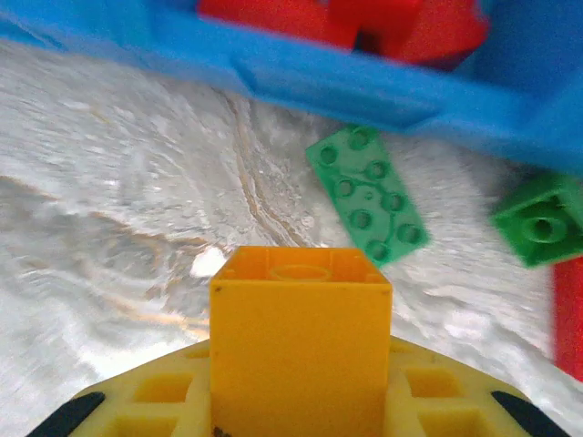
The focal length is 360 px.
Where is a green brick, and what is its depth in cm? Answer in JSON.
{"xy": [375, 208], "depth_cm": 15.9}
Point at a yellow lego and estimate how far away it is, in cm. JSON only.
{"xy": [294, 363], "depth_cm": 5.9}
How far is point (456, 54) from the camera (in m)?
0.14
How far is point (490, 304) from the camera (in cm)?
17.9
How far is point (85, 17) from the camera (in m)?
0.12
